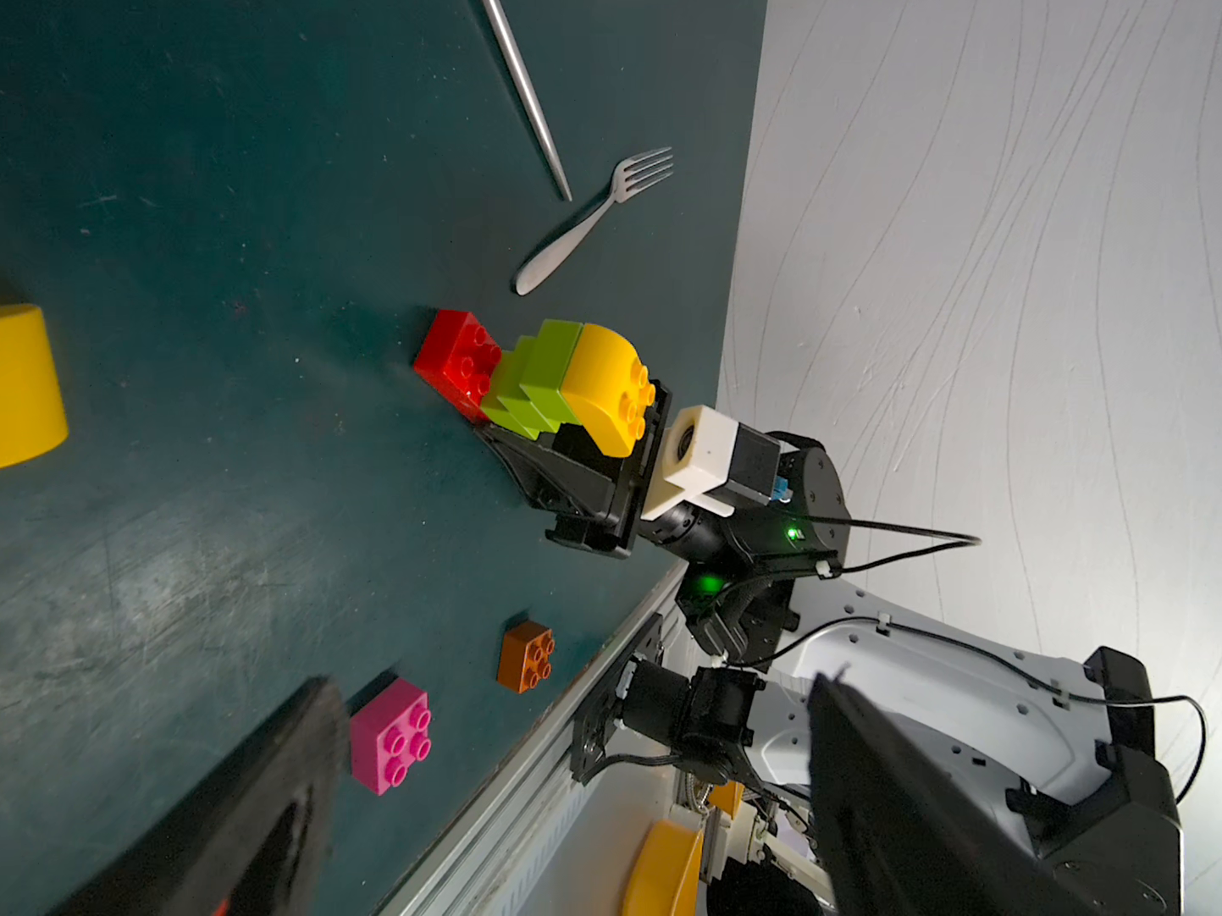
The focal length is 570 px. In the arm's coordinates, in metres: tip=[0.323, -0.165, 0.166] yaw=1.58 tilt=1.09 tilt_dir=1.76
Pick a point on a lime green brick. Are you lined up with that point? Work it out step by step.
Lime green brick: pixel (559, 335)
Going straight down, the gripper lands at: (108, 495)
Error right in the picture: about 0.138 m
Error up in the picture: about 0.024 m
Picture right, in the arm's axes = (cos(yaw), sin(yaw)) = (cos(1.58), sin(1.58)) = (-0.009, 1.000)
Picture up, in the arm's axes = (-sin(yaw), cos(yaw)) = (-1.000, -0.009)
Move = error right * picture right + error up * picture up = 0.138 * (-0.009, 1.000) + 0.024 * (-1.000, -0.009) = (-0.025, 0.138) m
Goal = tip + move = (0.323, -0.165) + (-0.025, 0.138) = (0.298, -0.027) m
Length of the move = sqrt((-0.025)^2 + 0.138^2) = 0.140 m
Lined up (within 0.02 m)? 0.140 >= 0.02, so no
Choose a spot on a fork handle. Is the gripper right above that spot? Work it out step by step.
Fork handle: pixel (553, 254)
Going straight down, the gripper lands at: (108, 495)
Error right in the picture: about 0.240 m
Error up in the picture: about 0.045 m
Picture right, in the arm's axes = (cos(yaw), sin(yaw)) = (cos(1.58), sin(1.58)) = (-0.009, 1.000)
Picture up, in the arm's axes = (-sin(yaw), cos(yaw)) = (-1.000, -0.009)
Move = error right * picture right + error up * picture up = 0.240 * (-0.009, 1.000) + 0.045 * (-1.000, -0.009) = (-0.047, 0.240) m
Goal = tip + move = (0.323, -0.165) + (-0.047, 0.240) = (0.276, 0.075) m
Length of the move = sqrt((-0.047)^2 + 0.240^2) = 0.245 m
Lined up (within 0.02 m)? 0.245 >= 0.02, so no
